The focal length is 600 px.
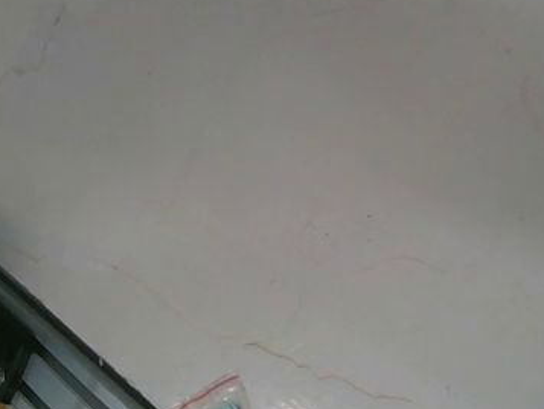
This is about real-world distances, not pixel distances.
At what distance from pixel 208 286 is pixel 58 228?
154 mm

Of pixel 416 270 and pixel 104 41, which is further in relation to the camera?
pixel 104 41

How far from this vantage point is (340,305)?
0.300 m

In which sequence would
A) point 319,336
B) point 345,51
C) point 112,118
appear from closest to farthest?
point 319,336 < point 345,51 < point 112,118

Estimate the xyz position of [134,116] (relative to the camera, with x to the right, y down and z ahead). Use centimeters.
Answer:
(-9.5, -6.1, 42.5)

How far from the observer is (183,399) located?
1.126 ft

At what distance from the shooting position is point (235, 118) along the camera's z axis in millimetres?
369

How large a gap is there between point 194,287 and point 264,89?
125mm

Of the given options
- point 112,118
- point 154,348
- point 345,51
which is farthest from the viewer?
point 112,118

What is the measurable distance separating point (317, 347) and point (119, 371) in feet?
0.473

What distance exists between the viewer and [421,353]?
27.0 centimetres

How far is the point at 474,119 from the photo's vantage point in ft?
0.921

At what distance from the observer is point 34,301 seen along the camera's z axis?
45.1 cm

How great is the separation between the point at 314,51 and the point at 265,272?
0.129 metres

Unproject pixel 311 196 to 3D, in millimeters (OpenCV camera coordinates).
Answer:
(22, -4, 325)

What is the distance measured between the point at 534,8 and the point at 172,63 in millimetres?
234

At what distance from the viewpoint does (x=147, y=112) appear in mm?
418

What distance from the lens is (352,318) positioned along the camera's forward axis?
0.294 meters

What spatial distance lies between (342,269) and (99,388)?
191 mm

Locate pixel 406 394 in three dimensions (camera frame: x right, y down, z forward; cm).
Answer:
(6.2, 8.7, 27.0)

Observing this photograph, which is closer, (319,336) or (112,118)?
(319,336)

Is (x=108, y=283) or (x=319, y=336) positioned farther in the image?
(x=108, y=283)

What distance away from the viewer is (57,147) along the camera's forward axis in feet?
1.542
